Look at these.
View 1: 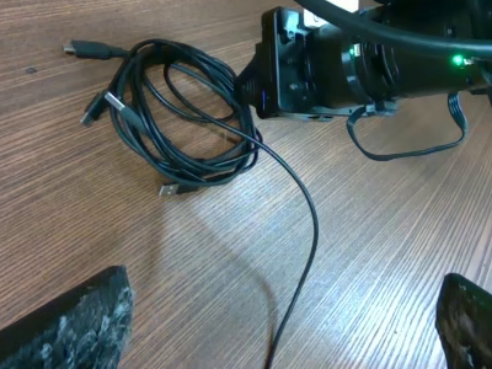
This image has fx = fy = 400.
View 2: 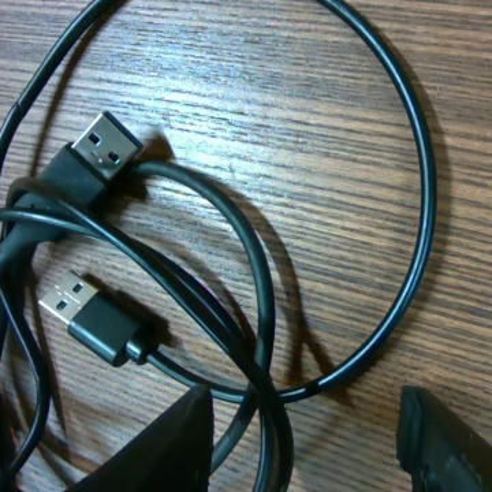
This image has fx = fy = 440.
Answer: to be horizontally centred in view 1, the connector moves right.
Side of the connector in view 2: left.
